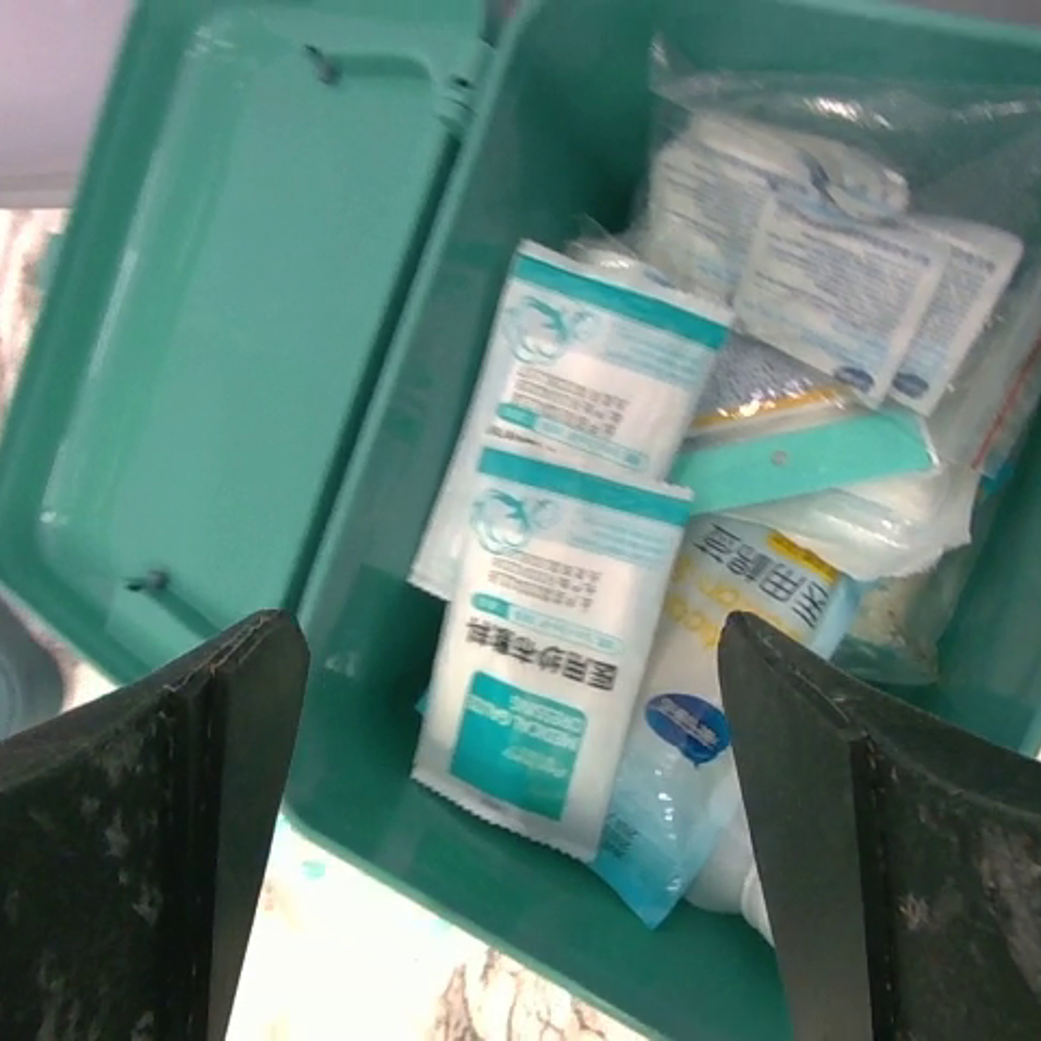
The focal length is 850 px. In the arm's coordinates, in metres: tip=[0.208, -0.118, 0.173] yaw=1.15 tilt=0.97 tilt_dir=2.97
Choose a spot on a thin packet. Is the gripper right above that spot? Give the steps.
Thin packet: pixel (569, 554)
Spot straight below the gripper: (625, 616)
Error right in the image ≈ -0.014 m
Error up in the image ≈ 0.017 m
Image right, in the arm's axes = (cos(yaw), sin(yaw)) = (cos(1.15), sin(1.15)) = (0.408, 0.913)
Image up, in the arm's axes = (-sin(yaw), cos(yaw)) = (-0.913, 0.408)
Move = error right × image right + error up × image up = -0.014 × (0.408, 0.913) + 0.017 × (-0.913, 0.408) = (-0.021, -0.006) m
Goal = tip + move = (0.208, -0.118) + (-0.021, -0.006) = (0.187, -0.124) m
Distance to move = √((-0.021)² + (-0.006)²) = 0.022 m
Lined up (within 0.02 m)? 0.022 ≥ 0.02, so no
